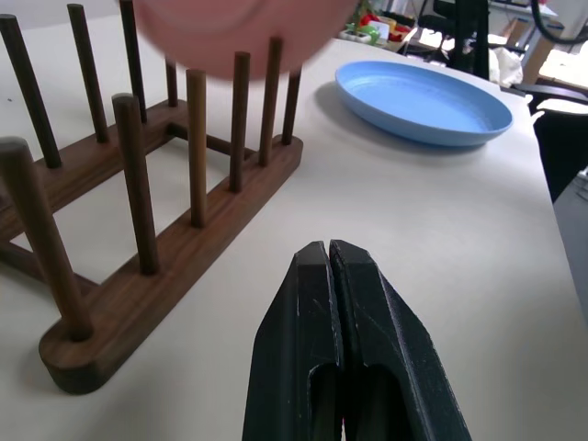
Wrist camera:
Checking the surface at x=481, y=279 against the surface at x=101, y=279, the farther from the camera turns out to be the surface at x=481, y=279.
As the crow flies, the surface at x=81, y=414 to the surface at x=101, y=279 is 0.07 metres.
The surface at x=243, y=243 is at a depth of 0.22 metres.
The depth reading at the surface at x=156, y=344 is 0.16 metres.
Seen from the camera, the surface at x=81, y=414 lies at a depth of 0.13 metres.
